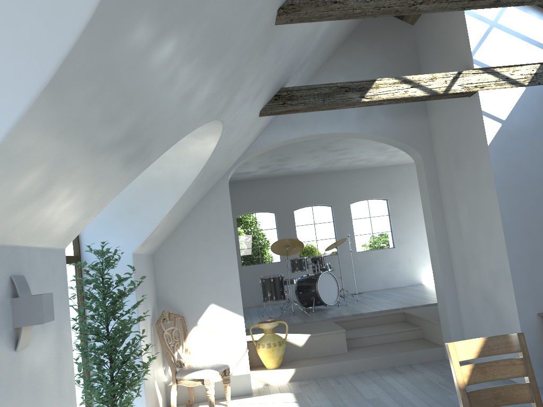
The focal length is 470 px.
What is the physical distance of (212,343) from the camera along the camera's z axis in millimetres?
5724

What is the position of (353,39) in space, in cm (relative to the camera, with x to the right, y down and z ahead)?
(110, -221, 634)

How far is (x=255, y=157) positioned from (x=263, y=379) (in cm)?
413

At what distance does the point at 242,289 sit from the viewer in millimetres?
10909

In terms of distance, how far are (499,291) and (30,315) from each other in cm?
463

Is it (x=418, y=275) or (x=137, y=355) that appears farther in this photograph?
(x=418, y=275)

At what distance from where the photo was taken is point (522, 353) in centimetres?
270

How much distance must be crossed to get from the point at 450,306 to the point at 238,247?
5.88 metres

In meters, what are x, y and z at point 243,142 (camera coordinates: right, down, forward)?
(-0.32, -0.70, 5.37)

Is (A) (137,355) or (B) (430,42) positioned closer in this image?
(A) (137,355)

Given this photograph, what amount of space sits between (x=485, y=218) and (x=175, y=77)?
4099 millimetres

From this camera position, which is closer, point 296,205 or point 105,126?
point 105,126

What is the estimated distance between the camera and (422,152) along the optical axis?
20.4ft

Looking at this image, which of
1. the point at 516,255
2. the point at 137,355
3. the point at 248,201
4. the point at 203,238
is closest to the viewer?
the point at 137,355

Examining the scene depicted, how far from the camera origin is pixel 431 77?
501cm

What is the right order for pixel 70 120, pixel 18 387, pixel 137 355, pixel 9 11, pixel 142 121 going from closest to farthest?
pixel 9 11 < pixel 70 120 < pixel 18 387 < pixel 142 121 < pixel 137 355

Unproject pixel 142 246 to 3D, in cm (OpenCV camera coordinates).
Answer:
(-131, 44, 480)

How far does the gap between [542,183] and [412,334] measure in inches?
118

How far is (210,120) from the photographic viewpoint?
3.44 metres

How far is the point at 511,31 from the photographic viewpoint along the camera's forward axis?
5.13m

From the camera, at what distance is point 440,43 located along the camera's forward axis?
5716 mm

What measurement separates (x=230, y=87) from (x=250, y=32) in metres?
0.56

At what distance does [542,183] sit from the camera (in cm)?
495
